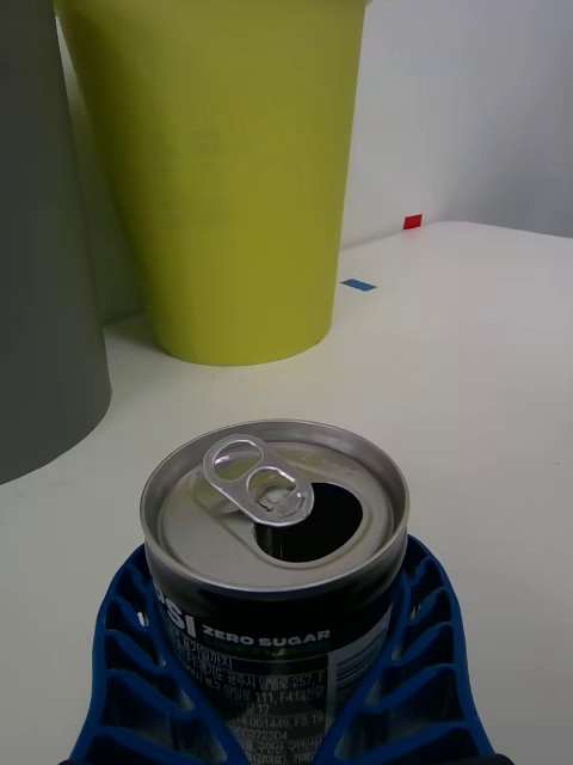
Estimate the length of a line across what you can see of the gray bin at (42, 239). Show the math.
Physical span ≈ 22.0 cm
Edge pixels: (55, 29), (55, 457)
Span in the image = 457 - 29 = 428 px
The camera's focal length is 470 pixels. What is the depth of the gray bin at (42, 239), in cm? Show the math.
Distance = focal length * physical span / span in the image = 470 * 22.0 / 428 = 24.2 cm
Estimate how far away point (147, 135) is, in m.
0.27
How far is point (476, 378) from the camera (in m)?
0.33
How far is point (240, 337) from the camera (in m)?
0.35
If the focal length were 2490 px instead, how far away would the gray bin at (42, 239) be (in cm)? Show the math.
Distance = focal length * physical span / span in the image = 2490 * 22.0 / 428 = 128.0 cm
